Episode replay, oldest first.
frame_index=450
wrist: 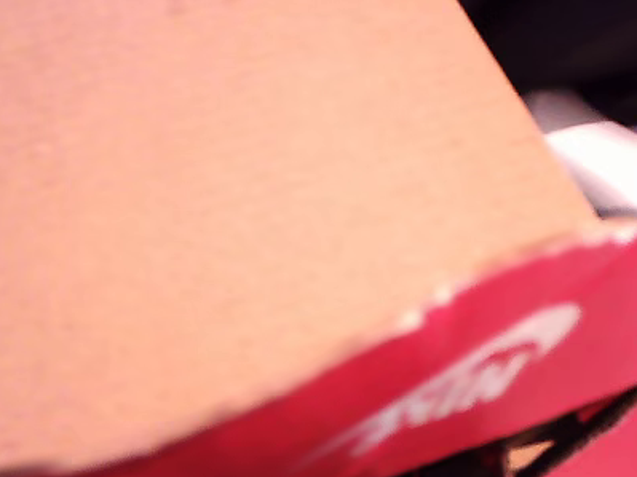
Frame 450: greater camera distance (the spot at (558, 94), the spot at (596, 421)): spot at (558, 94)
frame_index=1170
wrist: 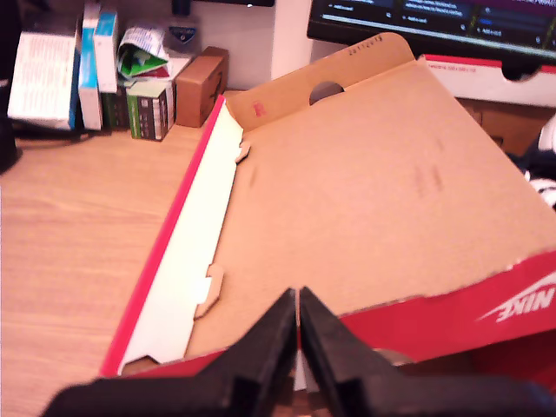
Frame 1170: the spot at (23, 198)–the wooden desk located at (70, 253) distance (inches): 3.4
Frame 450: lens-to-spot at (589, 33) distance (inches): 5.9
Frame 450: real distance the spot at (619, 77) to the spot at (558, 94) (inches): 0.6
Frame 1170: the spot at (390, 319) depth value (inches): 5.5
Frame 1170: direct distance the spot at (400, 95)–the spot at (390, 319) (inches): 10.3
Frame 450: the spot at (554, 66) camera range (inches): 6.2
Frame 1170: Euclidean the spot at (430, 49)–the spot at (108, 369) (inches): 17.0
